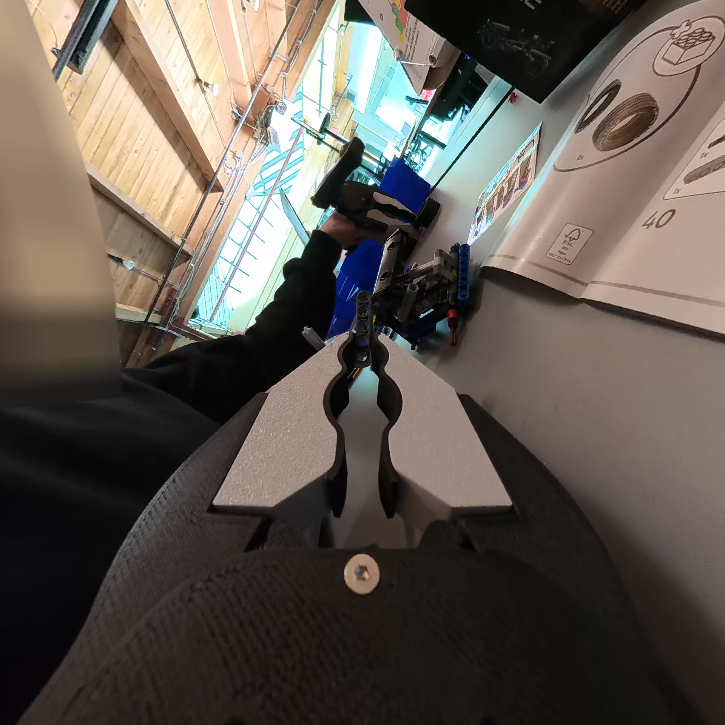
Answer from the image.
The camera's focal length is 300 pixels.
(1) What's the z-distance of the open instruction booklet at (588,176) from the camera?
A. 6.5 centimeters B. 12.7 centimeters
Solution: B
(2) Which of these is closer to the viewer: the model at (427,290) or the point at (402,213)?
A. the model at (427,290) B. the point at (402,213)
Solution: A
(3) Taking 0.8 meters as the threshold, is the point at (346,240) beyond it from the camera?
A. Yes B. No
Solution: B
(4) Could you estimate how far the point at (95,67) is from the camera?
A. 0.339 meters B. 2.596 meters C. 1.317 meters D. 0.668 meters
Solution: B
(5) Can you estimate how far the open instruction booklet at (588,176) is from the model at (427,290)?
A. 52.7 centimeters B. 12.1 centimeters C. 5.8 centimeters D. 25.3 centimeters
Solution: B
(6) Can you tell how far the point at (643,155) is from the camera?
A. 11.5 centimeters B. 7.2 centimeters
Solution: A
